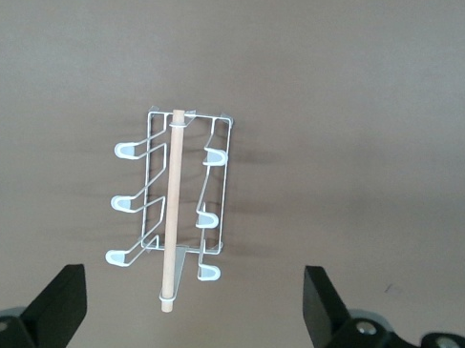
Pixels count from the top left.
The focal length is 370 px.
Measure how far the wooden rod is from the gripper's fingertips. (Unit: centimetres) Answer in JSON. -> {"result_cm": 27.3}
